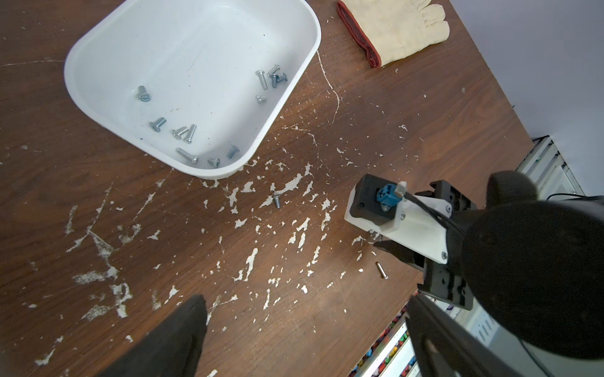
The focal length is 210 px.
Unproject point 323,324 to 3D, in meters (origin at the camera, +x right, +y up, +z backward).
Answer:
(0.023, -0.157, -0.257)

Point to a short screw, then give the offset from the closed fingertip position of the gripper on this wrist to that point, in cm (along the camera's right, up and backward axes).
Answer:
(277, 200), offset (-3.3, 3.4, -16.7)

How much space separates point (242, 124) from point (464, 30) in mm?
570

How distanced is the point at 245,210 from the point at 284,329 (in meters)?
0.14

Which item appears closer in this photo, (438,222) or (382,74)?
(438,222)

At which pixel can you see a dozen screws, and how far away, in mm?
(181, 131), 241 mm

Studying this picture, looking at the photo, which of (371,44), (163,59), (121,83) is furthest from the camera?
(371,44)

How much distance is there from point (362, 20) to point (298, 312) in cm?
42.6

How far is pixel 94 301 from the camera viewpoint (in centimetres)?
19.3

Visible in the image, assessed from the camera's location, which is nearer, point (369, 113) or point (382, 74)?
point (369, 113)

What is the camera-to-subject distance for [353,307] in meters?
0.27

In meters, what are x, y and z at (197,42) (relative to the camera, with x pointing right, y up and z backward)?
(-0.137, 0.171, -0.269)

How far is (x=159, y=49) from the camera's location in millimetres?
248

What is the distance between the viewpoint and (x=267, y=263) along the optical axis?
0.25m

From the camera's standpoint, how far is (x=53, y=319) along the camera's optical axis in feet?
0.60

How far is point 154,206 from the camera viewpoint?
223 millimetres

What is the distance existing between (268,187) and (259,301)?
0.12m

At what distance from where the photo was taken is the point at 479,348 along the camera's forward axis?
0.07m

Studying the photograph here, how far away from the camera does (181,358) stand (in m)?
0.08
